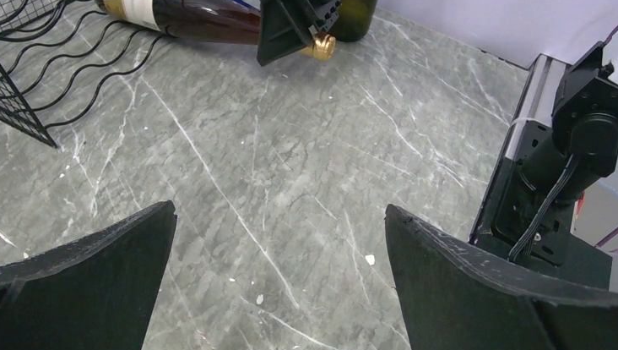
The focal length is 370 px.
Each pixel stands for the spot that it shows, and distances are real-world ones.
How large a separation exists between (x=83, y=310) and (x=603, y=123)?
0.374 m

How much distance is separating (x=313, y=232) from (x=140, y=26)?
0.385 m

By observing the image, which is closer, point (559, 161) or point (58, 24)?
point (559, 161)

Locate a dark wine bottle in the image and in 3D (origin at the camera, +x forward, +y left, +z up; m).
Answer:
[191,8], at (0.436, 0.145, 0.205)

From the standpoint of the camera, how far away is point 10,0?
486mm

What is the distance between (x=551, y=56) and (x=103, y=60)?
0.672 meters

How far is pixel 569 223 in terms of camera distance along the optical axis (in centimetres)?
38.6

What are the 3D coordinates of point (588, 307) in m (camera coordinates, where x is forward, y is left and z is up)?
(0.049, -0.037, -0.017)

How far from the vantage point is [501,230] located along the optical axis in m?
0.368

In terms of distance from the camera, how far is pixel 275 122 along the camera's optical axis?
1.393ft

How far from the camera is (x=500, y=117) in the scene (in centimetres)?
49.1

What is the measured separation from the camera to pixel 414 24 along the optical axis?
0.604 metres

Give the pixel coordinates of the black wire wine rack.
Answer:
[1,44]

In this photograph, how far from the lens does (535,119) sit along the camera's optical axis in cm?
49.4

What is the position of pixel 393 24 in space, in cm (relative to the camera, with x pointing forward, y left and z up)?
(59.7, -13.9, 24.7)

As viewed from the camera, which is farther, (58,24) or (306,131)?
(58,24)

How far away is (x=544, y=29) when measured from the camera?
57.8 cm

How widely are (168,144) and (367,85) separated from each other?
266 mm

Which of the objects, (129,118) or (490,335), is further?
(129,118)
